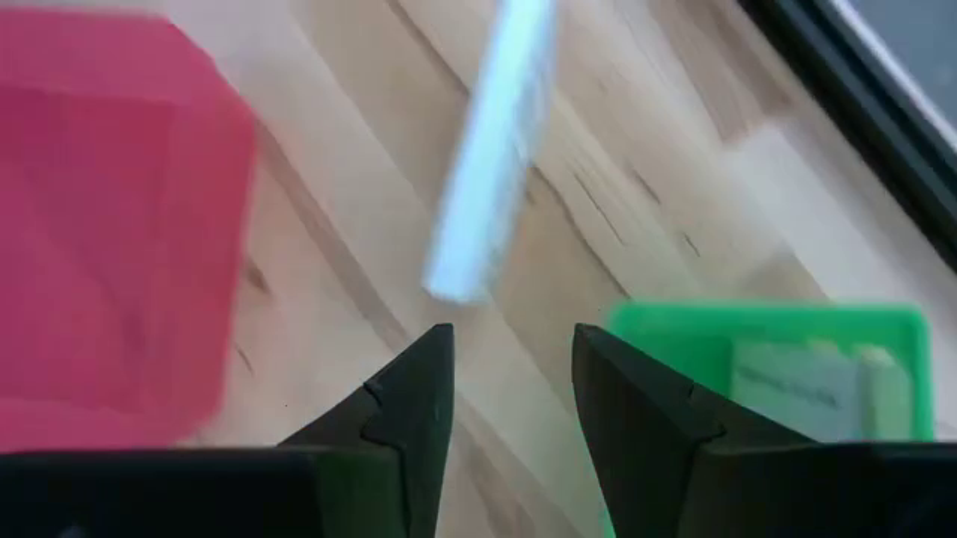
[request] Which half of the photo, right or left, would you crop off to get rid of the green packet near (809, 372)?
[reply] right
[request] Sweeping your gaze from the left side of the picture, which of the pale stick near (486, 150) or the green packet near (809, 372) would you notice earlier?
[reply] the pale stick
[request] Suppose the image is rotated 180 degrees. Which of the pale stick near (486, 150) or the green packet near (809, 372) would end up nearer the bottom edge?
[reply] the pale stick
